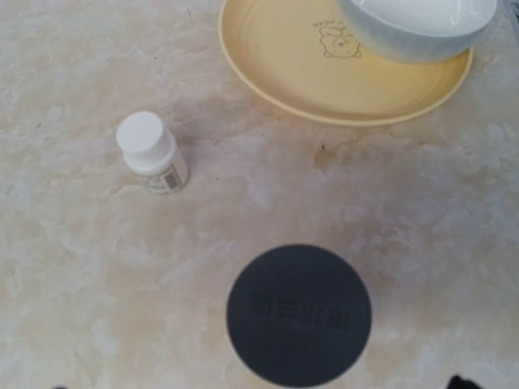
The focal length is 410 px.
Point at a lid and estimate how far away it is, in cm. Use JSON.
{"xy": [300, 307], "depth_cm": 14.0}
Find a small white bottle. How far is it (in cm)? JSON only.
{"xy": [148, 146], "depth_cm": 22.9}
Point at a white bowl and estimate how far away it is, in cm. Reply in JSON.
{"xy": [404, 30], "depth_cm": 24.2}
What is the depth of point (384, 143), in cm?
28.7
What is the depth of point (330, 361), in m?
0.133
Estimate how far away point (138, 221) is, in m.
0.275
